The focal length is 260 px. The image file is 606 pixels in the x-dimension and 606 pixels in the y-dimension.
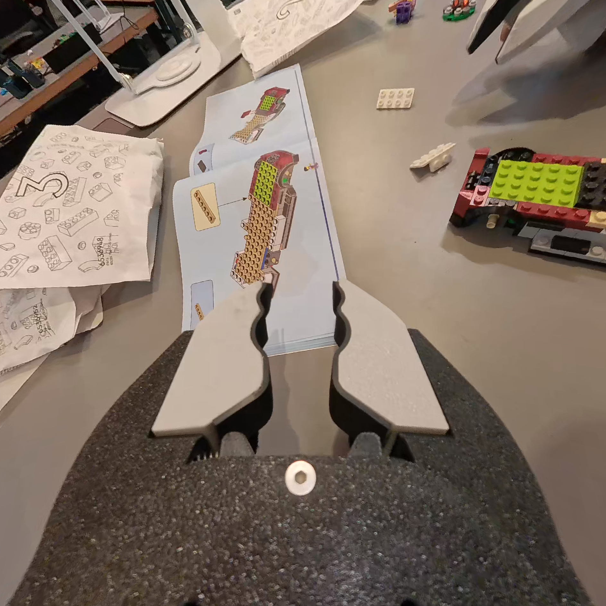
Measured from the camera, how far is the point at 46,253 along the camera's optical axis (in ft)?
0.669

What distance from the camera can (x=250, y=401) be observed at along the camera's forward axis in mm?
68

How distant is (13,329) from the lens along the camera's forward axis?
0.708ft

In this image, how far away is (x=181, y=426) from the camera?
0.204ft

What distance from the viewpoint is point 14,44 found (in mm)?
1699

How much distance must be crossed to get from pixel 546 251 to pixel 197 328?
0.197 metres

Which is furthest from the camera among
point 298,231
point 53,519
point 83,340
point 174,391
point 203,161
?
point 203,161

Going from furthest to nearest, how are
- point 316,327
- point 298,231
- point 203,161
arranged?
point 203,161
point 298,231
point 316,327

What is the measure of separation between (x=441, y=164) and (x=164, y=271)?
247 millimetres

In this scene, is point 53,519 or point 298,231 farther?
point 298,231

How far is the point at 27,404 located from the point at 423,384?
11.34 inches

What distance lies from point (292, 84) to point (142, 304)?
299mm

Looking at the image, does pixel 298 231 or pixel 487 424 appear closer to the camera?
pixel 487 424

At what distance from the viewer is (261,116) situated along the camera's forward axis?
287 mm

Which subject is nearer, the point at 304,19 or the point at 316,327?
the point at 316,327

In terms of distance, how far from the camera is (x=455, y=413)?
65 millimetres

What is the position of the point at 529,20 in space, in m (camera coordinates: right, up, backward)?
(0.146, 0.182, -0.166)

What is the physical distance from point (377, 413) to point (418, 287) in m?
0.124

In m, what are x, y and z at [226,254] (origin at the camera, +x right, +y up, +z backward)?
(-0.061, 0.039, -0.203)

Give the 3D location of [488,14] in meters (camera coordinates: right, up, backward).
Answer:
(0.135, 0.209, -0.187)

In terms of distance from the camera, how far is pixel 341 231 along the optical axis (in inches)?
7.97

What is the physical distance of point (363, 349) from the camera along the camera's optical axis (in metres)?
0.085

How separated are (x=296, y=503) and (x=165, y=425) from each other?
0.037 metres
